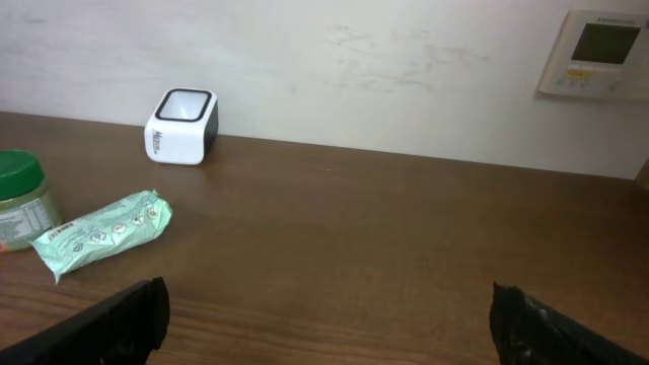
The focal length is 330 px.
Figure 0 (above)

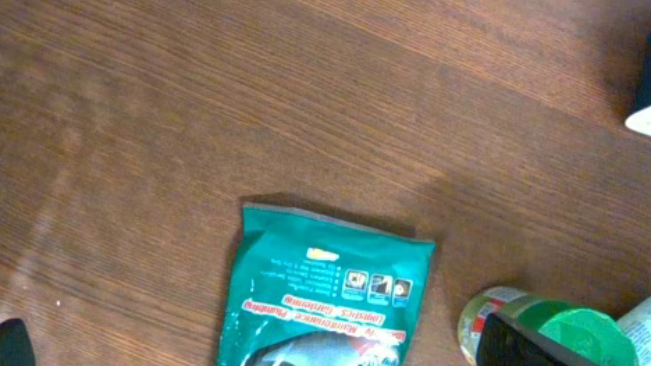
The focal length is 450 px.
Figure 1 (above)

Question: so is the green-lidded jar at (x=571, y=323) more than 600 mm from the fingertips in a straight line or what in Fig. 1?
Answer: no

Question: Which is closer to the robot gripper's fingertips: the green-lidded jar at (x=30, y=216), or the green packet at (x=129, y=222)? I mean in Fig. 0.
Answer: green packet

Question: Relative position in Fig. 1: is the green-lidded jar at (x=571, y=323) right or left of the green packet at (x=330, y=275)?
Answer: right

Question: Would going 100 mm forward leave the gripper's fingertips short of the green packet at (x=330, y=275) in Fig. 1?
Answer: yes

